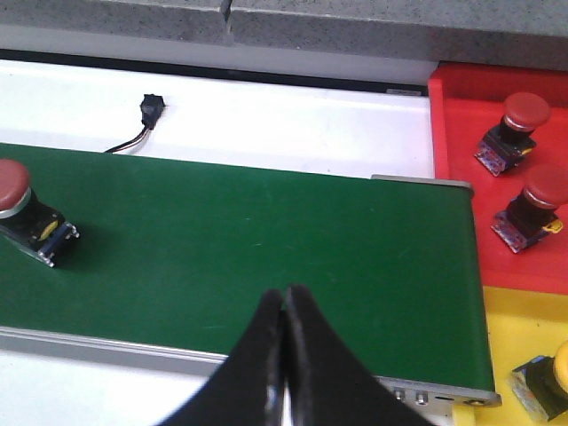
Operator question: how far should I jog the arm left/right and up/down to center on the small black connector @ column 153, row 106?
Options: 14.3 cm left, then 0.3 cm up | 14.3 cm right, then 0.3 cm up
14.3 cm left, then 0.3 cm up
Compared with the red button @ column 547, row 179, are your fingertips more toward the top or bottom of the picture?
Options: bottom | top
bottom
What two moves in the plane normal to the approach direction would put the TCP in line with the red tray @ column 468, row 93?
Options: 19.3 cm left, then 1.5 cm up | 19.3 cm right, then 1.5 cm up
19.3 cm right, then 1.5 cm up
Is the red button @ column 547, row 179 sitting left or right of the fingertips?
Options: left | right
right
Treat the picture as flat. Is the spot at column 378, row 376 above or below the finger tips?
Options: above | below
below
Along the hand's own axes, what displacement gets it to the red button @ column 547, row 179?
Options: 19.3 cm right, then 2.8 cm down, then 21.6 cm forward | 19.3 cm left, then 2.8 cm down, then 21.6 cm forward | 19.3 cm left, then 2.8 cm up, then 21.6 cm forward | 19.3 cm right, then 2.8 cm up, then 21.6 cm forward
19.3 cm right, then 2.8 cm down, then 21.6 cm forward
